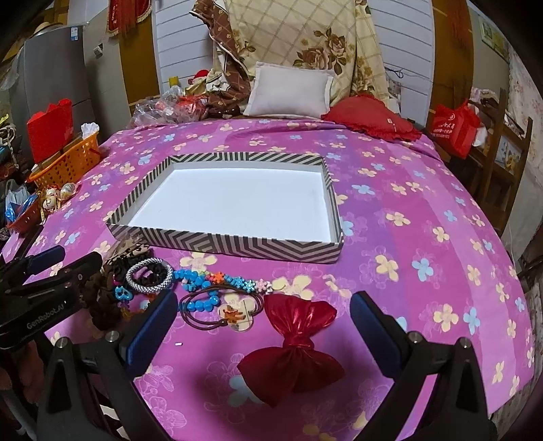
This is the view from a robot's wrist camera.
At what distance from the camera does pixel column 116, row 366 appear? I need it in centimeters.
5 centimeters
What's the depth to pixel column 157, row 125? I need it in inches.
32 inches
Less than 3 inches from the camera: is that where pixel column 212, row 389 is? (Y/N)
N
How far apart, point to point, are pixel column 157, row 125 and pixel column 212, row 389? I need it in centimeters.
104 centimeters
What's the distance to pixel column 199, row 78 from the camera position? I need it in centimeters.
93 centimeters
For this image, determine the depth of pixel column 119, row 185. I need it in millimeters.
413 millimeters
